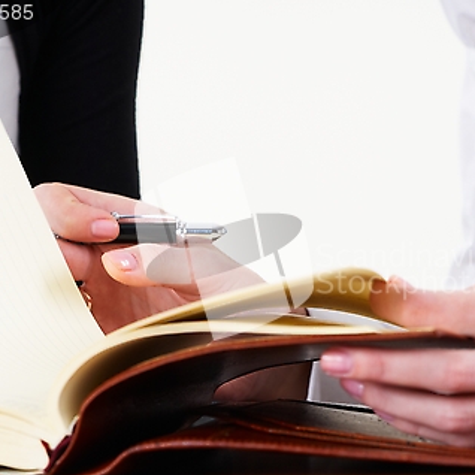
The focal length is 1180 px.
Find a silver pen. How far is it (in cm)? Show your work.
Pixel: (163, 229)
Edge pixels: (120, 227), (224, 232)
Span in the image = sqrt((224 - 120)^2 + (232 - 227)^2) = 104 px
Physical span ≈ 5.0 cm
Depth = focal length * physical span / span in the image = 1180 * 5.0 / 104 = 56.7 cm
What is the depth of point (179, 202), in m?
0.595
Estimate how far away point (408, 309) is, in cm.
41.4
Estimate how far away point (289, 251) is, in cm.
58.7
